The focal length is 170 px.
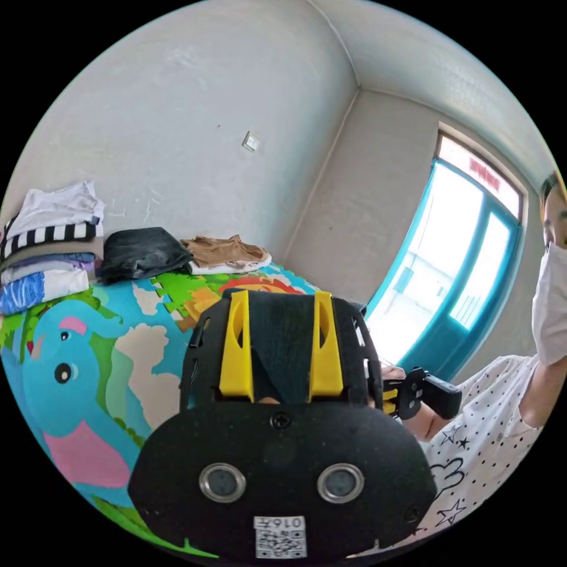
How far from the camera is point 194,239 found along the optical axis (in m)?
0.92

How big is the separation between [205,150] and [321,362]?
1102 millimetres

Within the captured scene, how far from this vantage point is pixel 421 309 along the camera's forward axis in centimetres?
176.6

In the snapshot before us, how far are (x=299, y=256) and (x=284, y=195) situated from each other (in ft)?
2.67

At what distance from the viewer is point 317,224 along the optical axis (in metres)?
1.88

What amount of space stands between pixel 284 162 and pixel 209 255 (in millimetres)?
1066

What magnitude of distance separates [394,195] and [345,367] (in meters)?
2.04

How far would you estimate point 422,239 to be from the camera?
1.59m

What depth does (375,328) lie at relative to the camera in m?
2.09

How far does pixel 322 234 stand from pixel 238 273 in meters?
1.38

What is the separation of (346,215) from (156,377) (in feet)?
6.57

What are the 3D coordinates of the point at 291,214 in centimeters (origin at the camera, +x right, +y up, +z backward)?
(4.6, 80.2, -169.8)

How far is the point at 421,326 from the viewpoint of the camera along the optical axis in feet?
5.92

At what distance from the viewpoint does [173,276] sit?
574 mm

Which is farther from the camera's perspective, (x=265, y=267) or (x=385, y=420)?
(x=265, y=267)

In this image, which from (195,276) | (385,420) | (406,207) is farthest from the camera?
(406,207)

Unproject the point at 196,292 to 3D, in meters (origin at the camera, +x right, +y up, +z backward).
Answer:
(-0.330, -0.014, -0.550)

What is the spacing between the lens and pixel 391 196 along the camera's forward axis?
1422mm

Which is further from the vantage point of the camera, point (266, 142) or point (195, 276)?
point (266, 142)

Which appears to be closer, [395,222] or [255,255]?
[255,255]

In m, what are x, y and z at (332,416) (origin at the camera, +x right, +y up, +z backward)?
(0.015, -0.044, -0.046)

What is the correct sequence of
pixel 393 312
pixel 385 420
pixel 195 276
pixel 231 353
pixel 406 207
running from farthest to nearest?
pixel 393 312, pixel 406 207, pixel 195 276, pixel 231 353, pixel 385 420

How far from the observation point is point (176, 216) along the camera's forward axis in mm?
766
